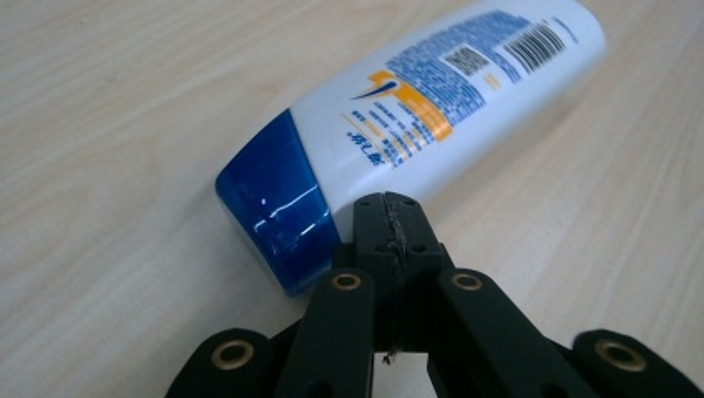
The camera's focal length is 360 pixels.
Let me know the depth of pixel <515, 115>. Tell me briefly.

I'd say 0.133 meters.

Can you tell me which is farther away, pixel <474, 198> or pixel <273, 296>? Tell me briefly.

That's pixel <474, 198>.

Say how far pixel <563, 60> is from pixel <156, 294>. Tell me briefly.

Roughly 0.174 meters in a straight line.

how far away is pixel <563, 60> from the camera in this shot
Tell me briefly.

0.142 meters or so.

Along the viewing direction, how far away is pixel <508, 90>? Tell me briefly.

Close to 0.130 meters.

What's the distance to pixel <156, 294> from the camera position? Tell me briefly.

I'd say 0.121 meters.

